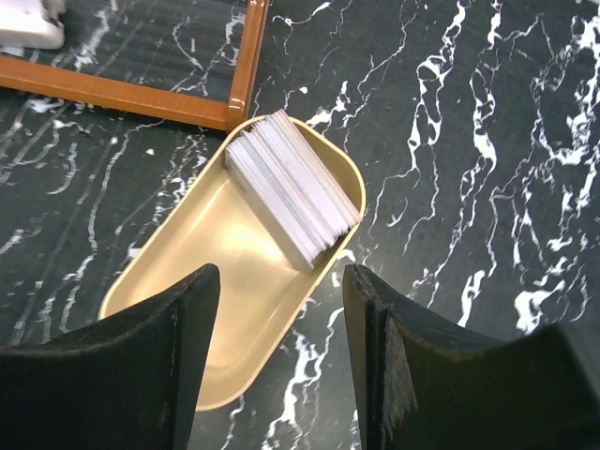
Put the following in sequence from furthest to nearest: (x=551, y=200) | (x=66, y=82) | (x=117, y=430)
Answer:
(x=551, y=200), (x=66, y=82), (x=117, y=430)

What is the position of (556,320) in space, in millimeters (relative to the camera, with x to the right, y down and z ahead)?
(213, 76, 303)

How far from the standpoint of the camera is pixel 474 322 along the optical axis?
0.29 m

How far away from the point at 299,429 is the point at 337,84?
264 millimetres

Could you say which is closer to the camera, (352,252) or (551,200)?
(352,252)

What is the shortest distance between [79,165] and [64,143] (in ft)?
0.06

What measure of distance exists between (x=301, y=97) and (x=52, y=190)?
193 millimetres

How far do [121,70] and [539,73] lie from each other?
1.139 ft

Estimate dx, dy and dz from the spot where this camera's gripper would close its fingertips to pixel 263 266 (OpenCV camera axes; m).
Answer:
(-0.019, 0.011, 0.121)

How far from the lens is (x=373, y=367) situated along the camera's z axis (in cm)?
9.6

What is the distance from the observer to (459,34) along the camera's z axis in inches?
12.35

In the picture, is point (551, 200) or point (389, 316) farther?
point (551, 200)

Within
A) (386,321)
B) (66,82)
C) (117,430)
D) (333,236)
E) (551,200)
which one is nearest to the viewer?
(117,430)

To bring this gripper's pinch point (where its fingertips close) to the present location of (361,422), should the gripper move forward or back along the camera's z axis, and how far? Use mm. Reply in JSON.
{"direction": "back", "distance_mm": 36}

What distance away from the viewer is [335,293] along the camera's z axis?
27.9 cm

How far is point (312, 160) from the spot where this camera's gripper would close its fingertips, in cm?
9.5

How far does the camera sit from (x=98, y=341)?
0.225 ft

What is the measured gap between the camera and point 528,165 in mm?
312

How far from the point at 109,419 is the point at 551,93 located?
0.39 metres

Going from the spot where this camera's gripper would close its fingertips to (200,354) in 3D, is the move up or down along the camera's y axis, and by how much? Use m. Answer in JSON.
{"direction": "down", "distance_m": 0.023}

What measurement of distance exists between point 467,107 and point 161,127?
247 mm

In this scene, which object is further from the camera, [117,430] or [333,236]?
[333,236]

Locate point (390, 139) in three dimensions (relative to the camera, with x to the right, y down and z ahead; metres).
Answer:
(0.072, -0.072, 0.296)

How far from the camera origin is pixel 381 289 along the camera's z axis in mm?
111

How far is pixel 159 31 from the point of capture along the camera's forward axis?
0.905 feet

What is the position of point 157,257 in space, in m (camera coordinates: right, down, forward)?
(-0.097, 0.020, 0.251)

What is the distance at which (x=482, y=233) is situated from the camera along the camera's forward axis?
0.30m
